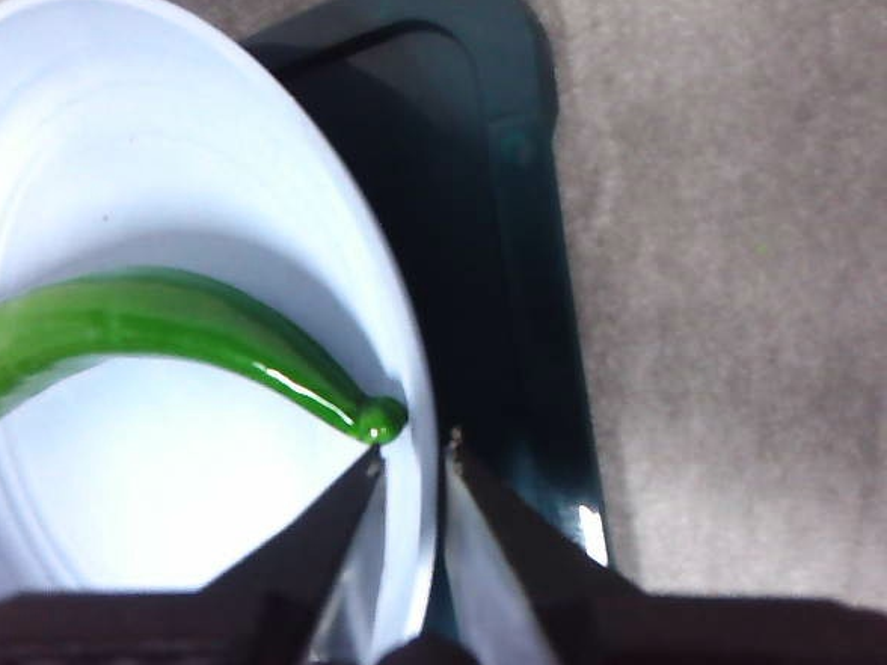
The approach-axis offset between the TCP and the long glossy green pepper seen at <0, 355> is 5 centimeters.
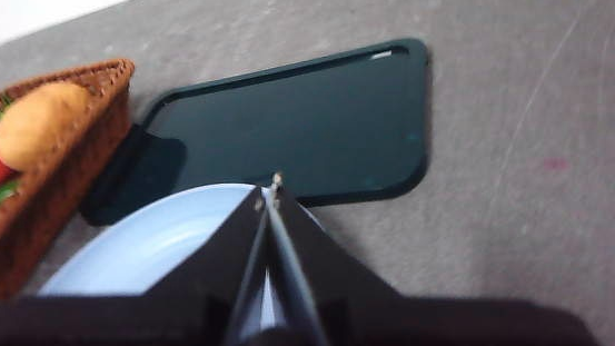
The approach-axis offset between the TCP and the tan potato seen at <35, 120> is 28 centimeters.
